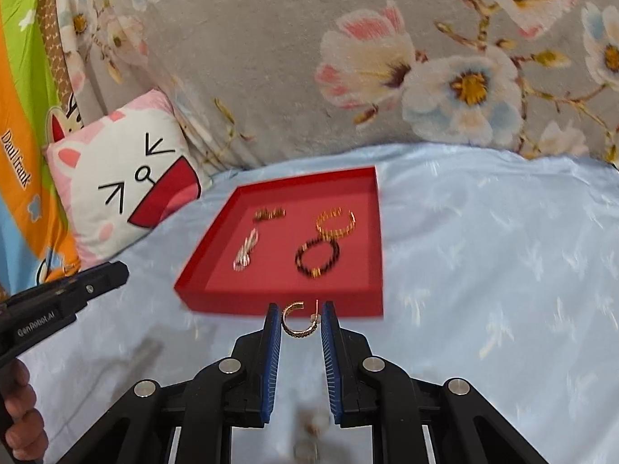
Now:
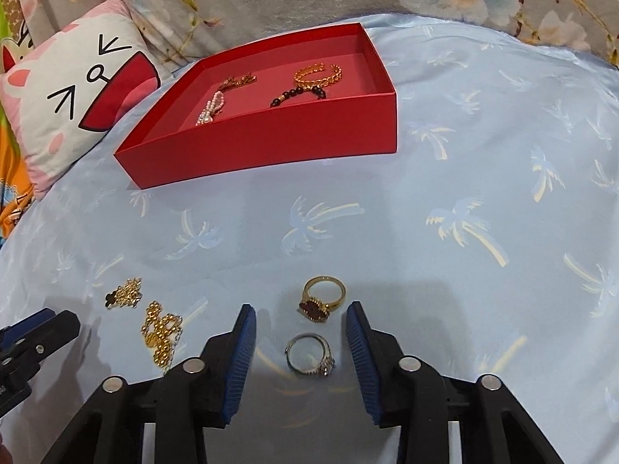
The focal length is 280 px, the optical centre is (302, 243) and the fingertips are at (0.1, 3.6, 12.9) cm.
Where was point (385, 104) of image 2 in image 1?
[374, 293]
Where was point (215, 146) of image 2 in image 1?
[253, 302]
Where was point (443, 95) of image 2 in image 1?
[434, 249]
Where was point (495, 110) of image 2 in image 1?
[475, 264]
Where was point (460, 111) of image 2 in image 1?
[445, 268]
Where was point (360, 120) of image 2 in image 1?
[357, 301]
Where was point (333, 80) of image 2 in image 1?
[347, 231]
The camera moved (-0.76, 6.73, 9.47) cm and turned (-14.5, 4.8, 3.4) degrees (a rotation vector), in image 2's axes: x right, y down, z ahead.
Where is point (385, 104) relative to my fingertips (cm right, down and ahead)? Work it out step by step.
Match in image 1: (374, 293)
Lens distortion: too large to triangulate
Depth by eye: about 15.8 cm
Right of the camera: about 5.3 cm
Down from the camera: about -8.9 cm
From the fingertips = (right, down, depth) - fingertips = (5.3, -8.9, 15.8) - (0.1, 3.6, 12.9) = (5.2, -12.5, 2.9) cm
Would the fingertips close on that exact spot? no
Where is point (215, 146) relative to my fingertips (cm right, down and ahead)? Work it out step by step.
Match in image 1: (253, 302)
Lens distortion: too large to triangulate
Depth by eye: about 19.7 cm
Right of the camera: about -6.6 cm
Down from the camera: about -7.4 cm
From the fingertips = (right, down, depth) - fingertips = (-6.6, -7.4, 19.7) - (0.1, 3.6, 12.9) = (-6.7, -11.0, 6.8) cm
Would the fingertips close on that exact spot? no
